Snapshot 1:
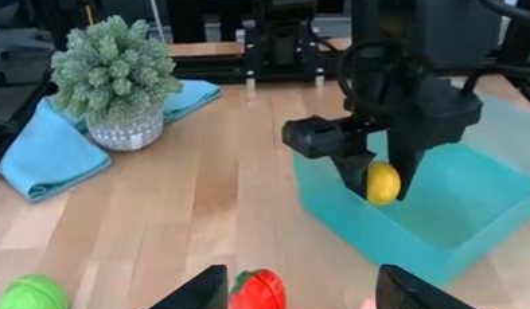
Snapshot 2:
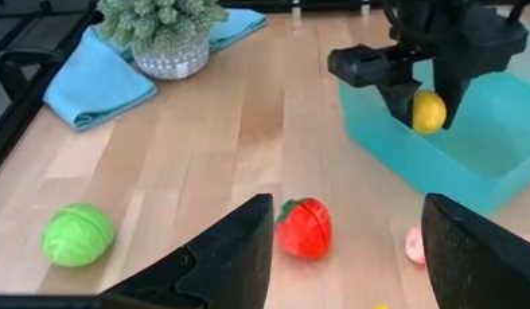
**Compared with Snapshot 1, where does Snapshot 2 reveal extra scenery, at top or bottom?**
Bottom.

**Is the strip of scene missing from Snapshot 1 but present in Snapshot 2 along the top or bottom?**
Bottom.

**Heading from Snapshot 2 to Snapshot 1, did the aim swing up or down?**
Up.

